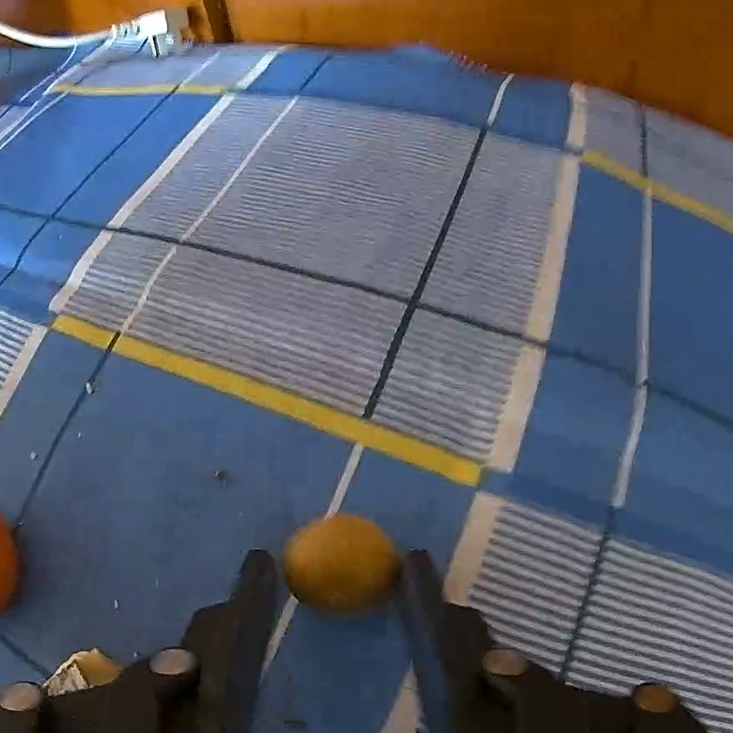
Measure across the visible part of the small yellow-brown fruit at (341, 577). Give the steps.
True size ≈ 2.4 cm
Edges: (341, 514), (341, 612)
Apparent size = 612 - 514 = 98 px
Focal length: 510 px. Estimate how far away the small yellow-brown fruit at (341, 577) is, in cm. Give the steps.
Distance = focal length · true size / apparent size = 510 · 2.4 / 98 = 12.5 cm
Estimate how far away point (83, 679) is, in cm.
9.9
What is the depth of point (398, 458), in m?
0.145
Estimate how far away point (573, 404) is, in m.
0.145
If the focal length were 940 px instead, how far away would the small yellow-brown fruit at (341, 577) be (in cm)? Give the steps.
Distance = focal length · true size / apparent size = 940 · 2.4 / 98 = 23.0 cm
